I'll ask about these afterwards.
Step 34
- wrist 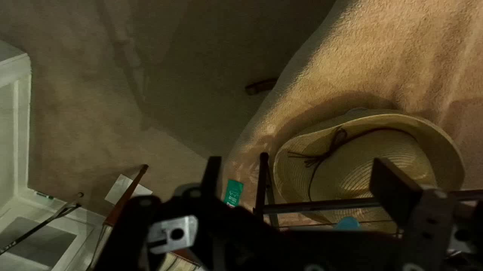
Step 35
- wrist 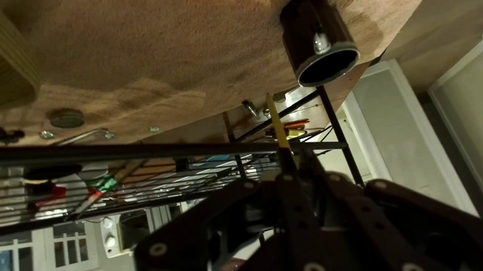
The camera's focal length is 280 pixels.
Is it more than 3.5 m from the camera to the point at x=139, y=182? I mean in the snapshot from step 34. Nope
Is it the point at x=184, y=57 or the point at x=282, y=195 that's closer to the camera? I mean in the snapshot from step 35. The point at x=282, y=195
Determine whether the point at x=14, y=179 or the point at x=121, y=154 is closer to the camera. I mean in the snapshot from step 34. The point at x=121, y=154
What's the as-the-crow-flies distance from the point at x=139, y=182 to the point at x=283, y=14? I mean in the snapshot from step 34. 1.23 m
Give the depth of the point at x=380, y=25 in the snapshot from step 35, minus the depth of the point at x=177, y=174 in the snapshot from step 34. -1.20 m
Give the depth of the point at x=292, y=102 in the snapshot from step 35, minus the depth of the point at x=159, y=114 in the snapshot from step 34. -0.80 m
